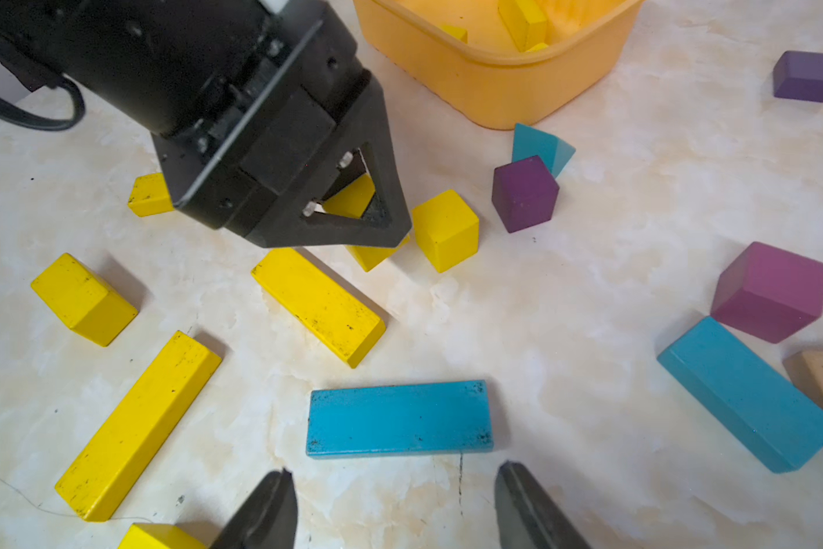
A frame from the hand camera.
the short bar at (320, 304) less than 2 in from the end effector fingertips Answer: no
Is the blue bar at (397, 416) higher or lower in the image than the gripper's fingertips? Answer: In the image, the blue bar at (397, 416) appears higher than the gripper's fingertips.
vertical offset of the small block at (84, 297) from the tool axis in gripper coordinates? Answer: The TCP, moving up or down in the gripper's own frame to center on the small block at (84, 297), needs to go 1.4 in down.
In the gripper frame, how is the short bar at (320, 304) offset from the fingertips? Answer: The TCP reaches the short bar at (320, 304) after a tool-frame translation of 1.8 in left, 1.3 in down and 5.3 in forward.
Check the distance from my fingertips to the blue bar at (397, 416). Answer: The blue bar at (397, 416) is 3.9 in away.
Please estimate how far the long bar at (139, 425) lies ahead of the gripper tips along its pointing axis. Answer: Approx. 3.5 in.
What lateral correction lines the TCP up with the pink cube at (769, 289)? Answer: 6.8 in right, approximately.
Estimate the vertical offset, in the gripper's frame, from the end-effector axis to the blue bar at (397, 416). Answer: The TCP, moving up or down in gripper coordinates to center on the blue bar at (397, 416), needs to go 2.3 in down.
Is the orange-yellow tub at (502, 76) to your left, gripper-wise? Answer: no
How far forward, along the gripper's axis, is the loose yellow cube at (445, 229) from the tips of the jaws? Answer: The loose yellow cube at (445, 229): 5.9 in.
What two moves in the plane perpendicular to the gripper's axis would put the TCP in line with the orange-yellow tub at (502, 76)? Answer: It's 2.7 in right and 3.1 in up in the gripper's frame.
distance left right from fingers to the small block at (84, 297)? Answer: Approximately 7.7 in left.
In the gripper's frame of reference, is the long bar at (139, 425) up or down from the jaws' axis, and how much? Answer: The TCP, moving up or down in the end effector's frame to center on the long bar at (139, 425), needs to go 3.0 in down.
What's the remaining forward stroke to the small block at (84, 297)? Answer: Roughly 5.7 in.
